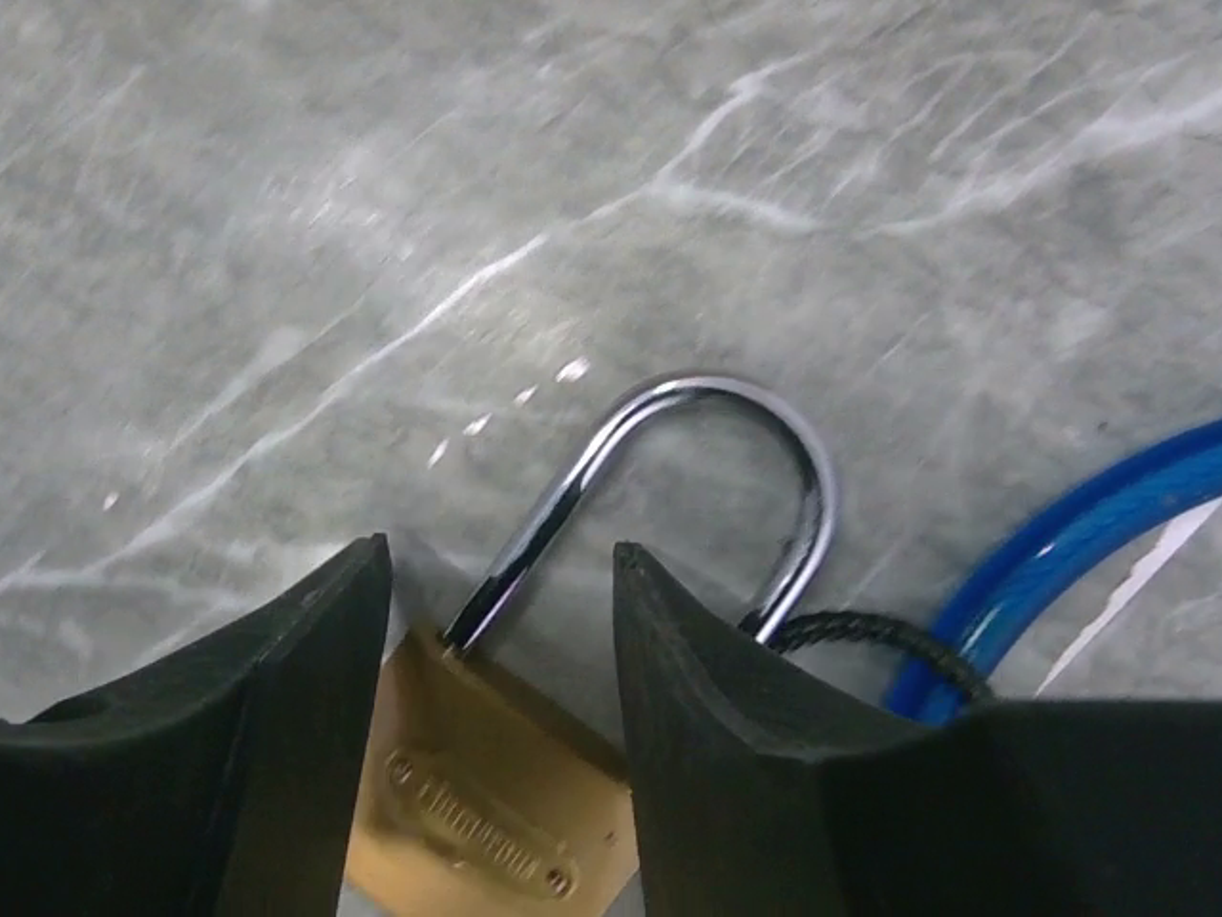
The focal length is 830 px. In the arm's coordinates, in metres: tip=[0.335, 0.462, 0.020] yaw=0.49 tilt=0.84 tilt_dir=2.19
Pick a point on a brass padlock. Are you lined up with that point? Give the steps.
Brass padlock: at (491, 810)
Going straight down, the gripper lands at: (501, 553)
Error right in the image ≈ 0.001 m
Error up in the image ≈ -0.043 m
Image right, in the arm's axes = (cos(yaw), sin(yaw)) = (cos(0.49), sin(0.49)) = (0.882, 0.471)
Image up, in the arm's axes = (-sin(yaw), cos(yaw)) = (-0.471, 0.882)
Move = error right * image right + error up * image up = 0.001 * (0.882, 0.471) + (-0.043) * (-0.471, 0.882) = (0.021, -0.037) m
New position = tip + move = (0.335, 0.462) + (0.021, -0.037) = (0.356, 0.425) m
Distance to move = sqrt(0.021^2 + (-0.037)^2) = 0.043 m
Lined up (within 0.02 m)? 0.043 >= 0.02, so no
